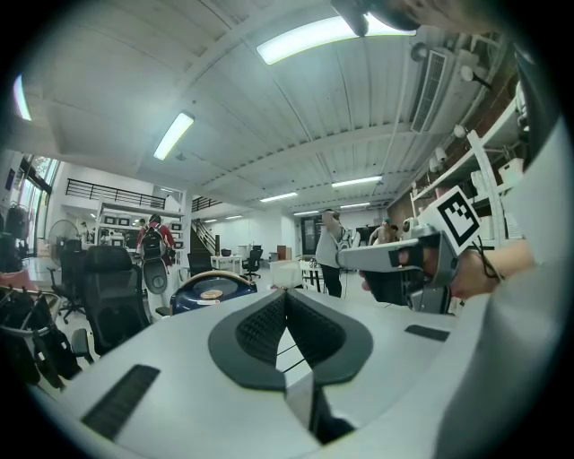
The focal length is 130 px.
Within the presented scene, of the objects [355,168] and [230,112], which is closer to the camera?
[230,112]

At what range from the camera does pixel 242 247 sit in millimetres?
5416

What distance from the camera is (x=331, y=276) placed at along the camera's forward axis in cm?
192.5

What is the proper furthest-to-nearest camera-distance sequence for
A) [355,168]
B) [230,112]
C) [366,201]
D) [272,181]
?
[366,201]
[272,181]
[355,168]
[230,112]

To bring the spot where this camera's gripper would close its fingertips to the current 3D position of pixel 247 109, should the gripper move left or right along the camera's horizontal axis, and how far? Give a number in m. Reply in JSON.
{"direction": "left", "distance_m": 0.514}

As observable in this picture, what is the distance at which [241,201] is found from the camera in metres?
4.892

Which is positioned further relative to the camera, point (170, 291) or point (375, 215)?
point (375, 215)

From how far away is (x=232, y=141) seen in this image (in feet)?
6.615

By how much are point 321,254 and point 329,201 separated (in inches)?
147.78

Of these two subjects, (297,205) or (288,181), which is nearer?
(288,181)

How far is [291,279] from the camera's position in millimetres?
1797

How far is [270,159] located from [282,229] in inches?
118.32

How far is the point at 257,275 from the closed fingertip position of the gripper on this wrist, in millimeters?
4487

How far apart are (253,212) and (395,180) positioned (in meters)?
5.159

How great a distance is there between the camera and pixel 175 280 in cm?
195.9

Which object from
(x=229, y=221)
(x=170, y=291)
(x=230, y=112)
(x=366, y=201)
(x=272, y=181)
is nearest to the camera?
(x=230, y=112)

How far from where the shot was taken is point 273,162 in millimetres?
2518

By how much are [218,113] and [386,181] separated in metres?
4.518

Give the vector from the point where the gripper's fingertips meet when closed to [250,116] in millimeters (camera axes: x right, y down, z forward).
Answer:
(-492, -1561, 1458)

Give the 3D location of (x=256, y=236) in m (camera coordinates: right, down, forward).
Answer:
(-1.173, 0.468, 5.324)

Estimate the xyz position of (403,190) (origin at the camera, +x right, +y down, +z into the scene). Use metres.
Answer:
(3.916, -1.135, 3.593)

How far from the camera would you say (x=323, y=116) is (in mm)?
1588

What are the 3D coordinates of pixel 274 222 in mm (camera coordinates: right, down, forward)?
(-404, -70, 5185)

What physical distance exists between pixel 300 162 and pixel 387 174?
255.6 cm

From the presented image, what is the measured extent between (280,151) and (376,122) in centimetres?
173.8

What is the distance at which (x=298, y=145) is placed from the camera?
2.247 metres

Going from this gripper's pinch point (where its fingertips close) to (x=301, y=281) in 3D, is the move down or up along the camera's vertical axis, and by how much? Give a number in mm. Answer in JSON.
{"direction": "down", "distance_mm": 747}
